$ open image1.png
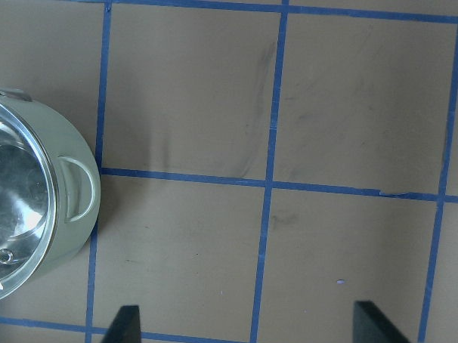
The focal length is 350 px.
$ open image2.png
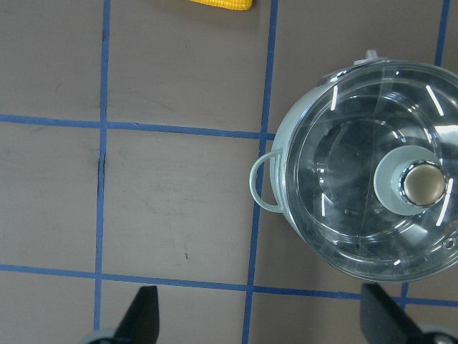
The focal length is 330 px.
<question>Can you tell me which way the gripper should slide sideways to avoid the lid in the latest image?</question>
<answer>left</answer>
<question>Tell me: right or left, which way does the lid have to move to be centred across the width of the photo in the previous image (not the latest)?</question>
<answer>right</answer>
